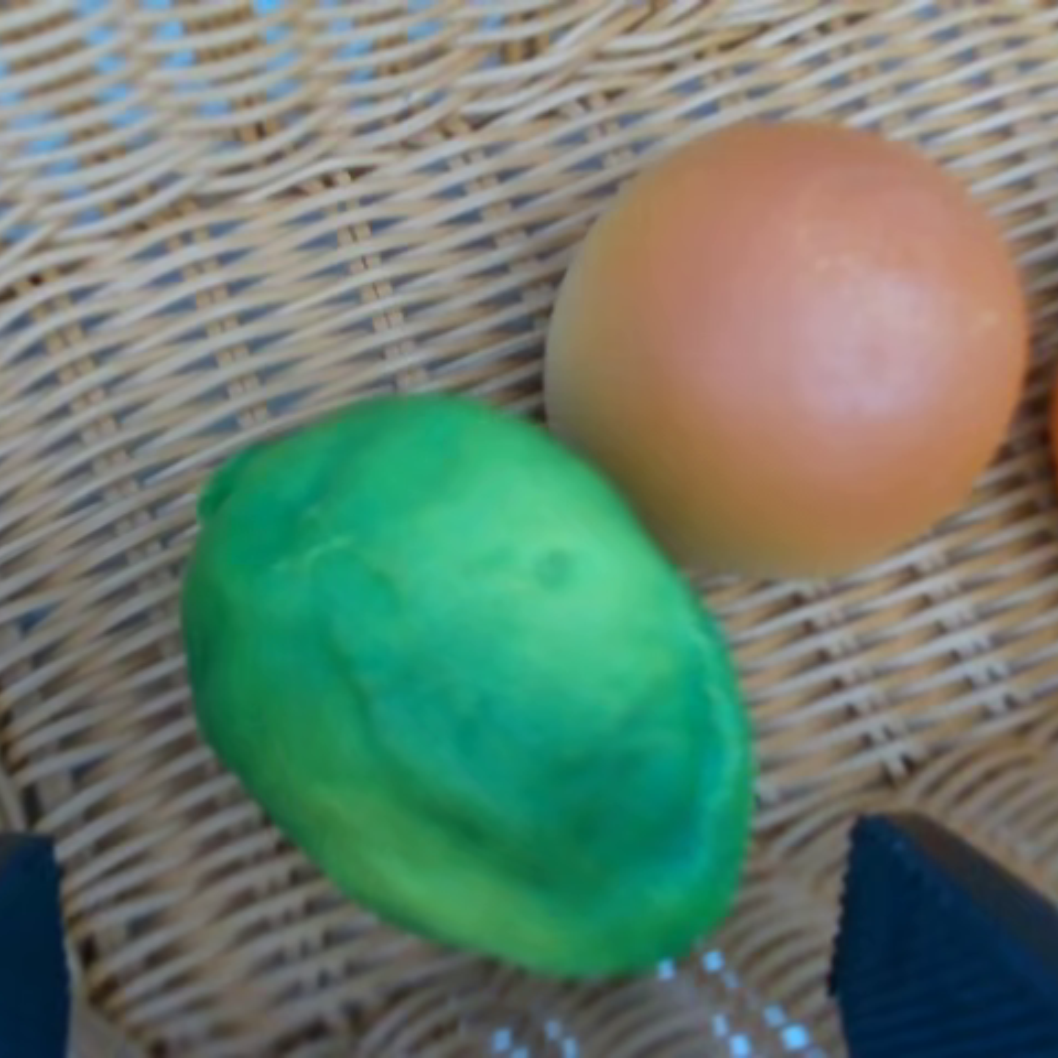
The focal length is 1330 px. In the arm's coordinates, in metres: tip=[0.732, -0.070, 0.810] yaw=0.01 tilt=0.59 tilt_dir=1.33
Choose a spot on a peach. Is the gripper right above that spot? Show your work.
Peach: pixel (787, 342)
Going straight down, the gripper lands at: (420, 850)
Error right in the image ≈ 0.050 m
Error up in the image ≈ 0.063 m
Image right, in the arm's axes = (cos(yaw), sin(yaw)) = (cos(0.01), sin(0.01)) = (1.000, 0.010)
Image up, in the arm's axes = (-sin(yaw), cos(yaw)) = (-0.010, 1.000)
Move = error right × image right + error up × image up = 0.050 × (1.000, 0.010) + 0.063 × (-0.010, 1.000) = (0.049, 0.064) m
Target = tip + move = (0.732, -0.070) + (0.049, 0.064) = (0.781, -0.006) m
Length of the move = √(0.049² + 0.064²) = 0.081 m
Lined up (within 0.02 m)? 0.081 ≥ 0.02, so no
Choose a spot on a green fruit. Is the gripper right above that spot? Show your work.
Green fruit: pixel (466, 684)
Going straight down, the gripper lands at: (420, 850)
Error right in the image ≈ 0.004 m
Error up in the image ≈ 0.018 m
Image right, in the arm's axes = (cos(yaw), sin(yaw)) = (cos(0.01), sin(0.01)) = (1.000, 0.010)
Image up, in the arm's axes = (-sin(yaw), cos(yaw)) = (-0.010, 1.000)
Move = error right × image right + error up × image up = 0.004 × (1.000, 0.010) + 0.018 × (-0.010, 1.000) = (0.004, 0.018) m
Target = tip + move = (0.732, -0.070) + (0.004, 0.018) = (0.736, -0.052) m
Length of the move = √(0.004² + 0.018²) = 0.018 m
Lined up (within 0.02 m)? 0.018 < 0.02, so yes
